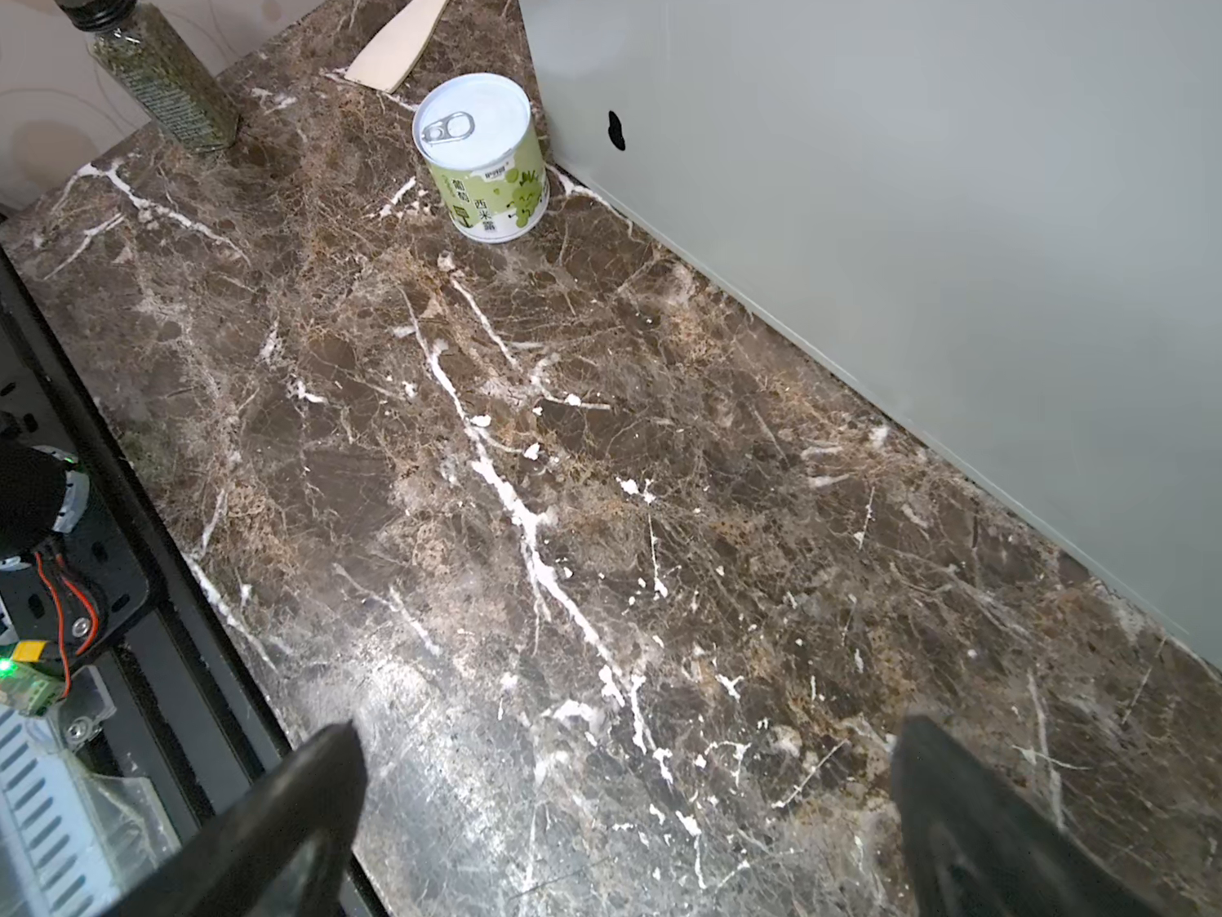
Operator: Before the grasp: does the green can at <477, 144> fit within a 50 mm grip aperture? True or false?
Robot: False
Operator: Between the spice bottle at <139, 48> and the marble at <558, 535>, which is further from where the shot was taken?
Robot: The spice bottle
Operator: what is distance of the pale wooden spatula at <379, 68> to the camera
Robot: ~451 mm
